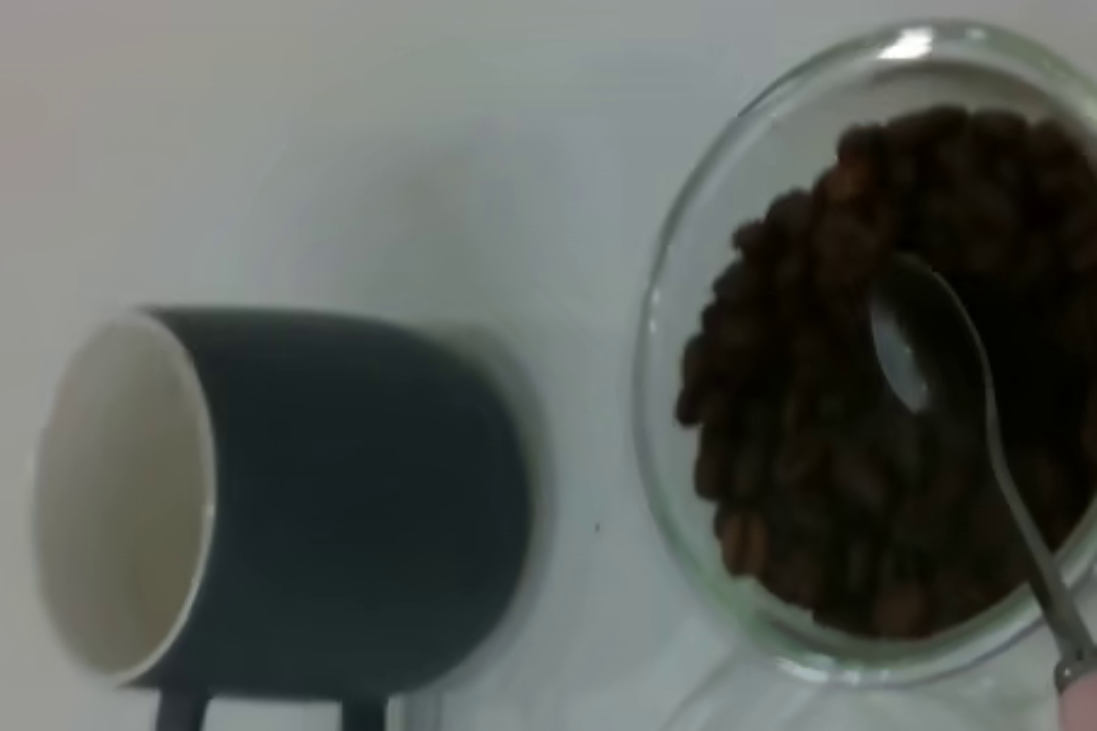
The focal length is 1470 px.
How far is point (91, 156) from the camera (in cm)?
51.9
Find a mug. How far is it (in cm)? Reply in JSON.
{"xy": [285, 506], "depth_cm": 30.6}
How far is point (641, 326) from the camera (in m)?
0.23
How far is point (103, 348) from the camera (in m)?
0.33
